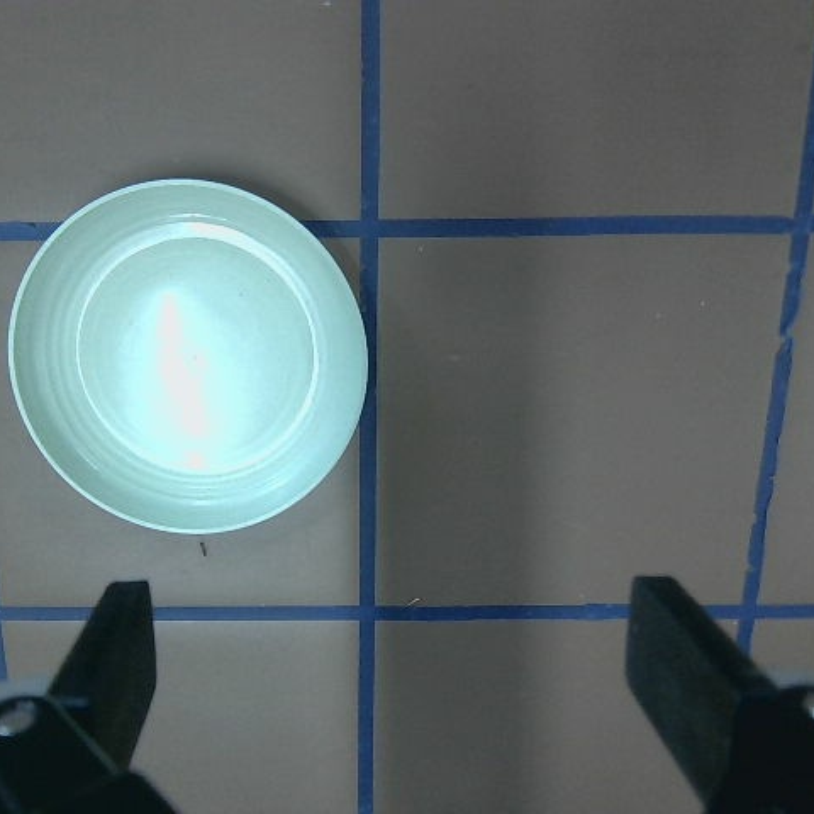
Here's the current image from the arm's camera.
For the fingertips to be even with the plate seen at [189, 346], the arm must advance 0.30 meters.
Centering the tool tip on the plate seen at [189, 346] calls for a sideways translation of 0.10 meters left.
